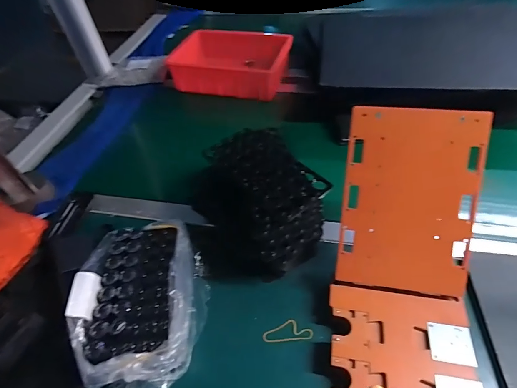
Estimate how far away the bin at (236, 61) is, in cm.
85.6
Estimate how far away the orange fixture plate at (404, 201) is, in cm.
41.8
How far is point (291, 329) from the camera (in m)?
0.448
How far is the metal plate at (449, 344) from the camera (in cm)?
39.3
